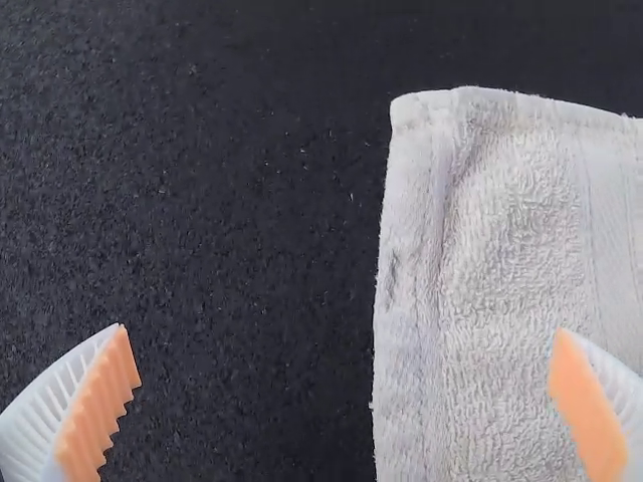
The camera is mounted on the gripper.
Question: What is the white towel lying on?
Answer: It is lying on a dark, speckled surface.

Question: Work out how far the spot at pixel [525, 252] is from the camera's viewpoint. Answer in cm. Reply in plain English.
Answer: The camera sees the spot at pixel [525, 252] at a depth of 15.5 cm.

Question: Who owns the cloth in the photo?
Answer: I can't tell who owns it from the photo.

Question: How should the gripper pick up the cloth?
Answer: Pinch a fold or edge of the cloth between the two fingers and lift gently.

